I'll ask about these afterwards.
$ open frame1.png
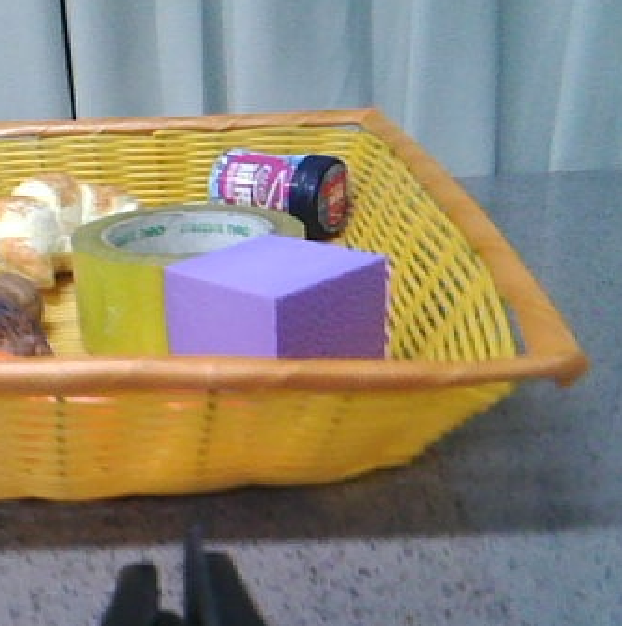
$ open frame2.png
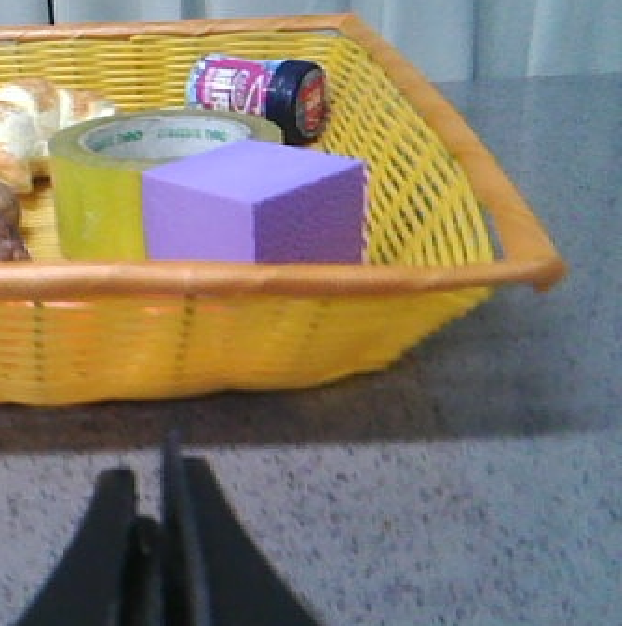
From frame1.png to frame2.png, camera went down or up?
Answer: Down.
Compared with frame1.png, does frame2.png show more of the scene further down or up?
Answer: Down.
